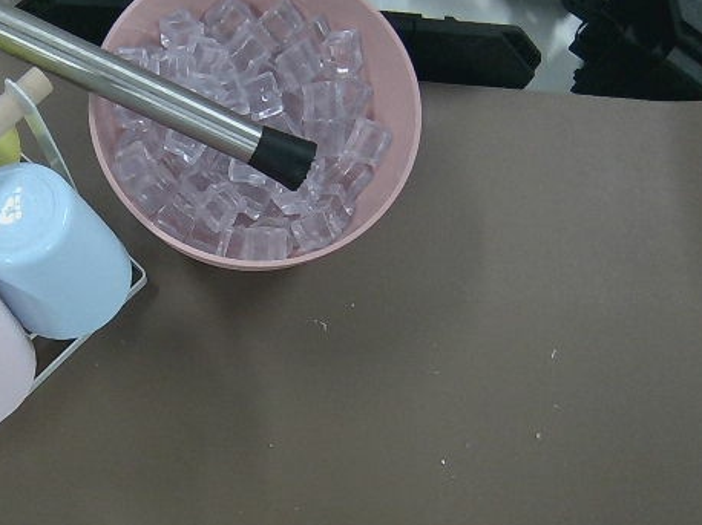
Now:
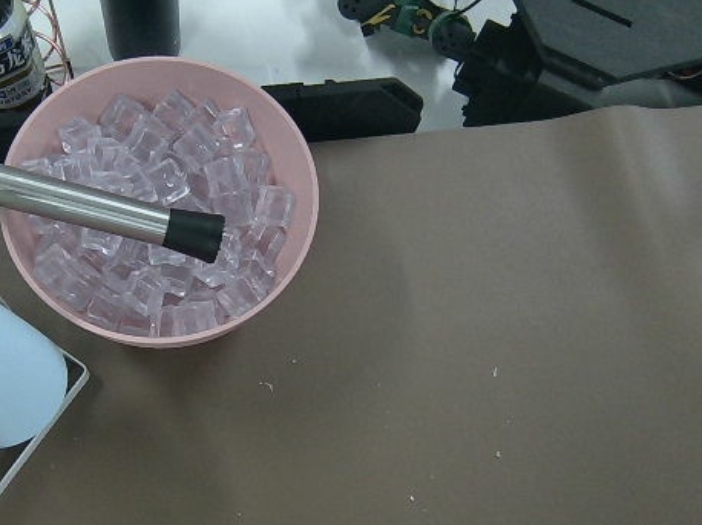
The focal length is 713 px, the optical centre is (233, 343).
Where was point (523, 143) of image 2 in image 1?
[635, 121]
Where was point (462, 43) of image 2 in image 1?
[592, 1]
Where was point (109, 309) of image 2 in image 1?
[180, 219]
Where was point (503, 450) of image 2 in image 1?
[544, 433]
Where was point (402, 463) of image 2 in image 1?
[440, 426]
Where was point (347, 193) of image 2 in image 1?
[440, 141]
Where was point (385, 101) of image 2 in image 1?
[502, 51]
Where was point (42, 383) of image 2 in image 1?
[105, 282]
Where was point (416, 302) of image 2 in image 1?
[488, 268]
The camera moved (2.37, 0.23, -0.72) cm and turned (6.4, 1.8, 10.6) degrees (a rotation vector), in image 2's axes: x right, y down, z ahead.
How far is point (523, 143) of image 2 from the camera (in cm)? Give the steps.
Same point in image 1: (635, 121)
Lens distortion: small
Corrected for the turn = (635, 121) rotated by (-6.4, -1.8, -10.6) degrees = (556, 144)
Disparity in x = 556 - 523 = 33 px
Pixels from centre = 556 - 233 = 323 px
Depth = (focal length * move right - pixels from centre * move ahead) / disparity = (713 * 2.37 - 323 * (-0.72)) / 33 = (1689.81 - (-232.56)) / 33 = 1922.37 / 33 = 58.3 cm
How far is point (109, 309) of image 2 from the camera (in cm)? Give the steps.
Same point in image 1: (180, 219)
Lens distortion: small
Corrected for the turn = (180, 219) rotated by (-6.4, -1.8, -10.6) degrees = (144, 313)
Disparity in x = 144 - 109 = 35 px
Pixels from centre = 144 - 233 = -89 px
Depth = (focal length * move right - pixels from centre * move ahead) / disparity = (713 * 2.37 - (-89) * (-0.72)) / 35 = (1689.81 - 64.08) / 35 = 1625.73 / 35 = 46.4 cm
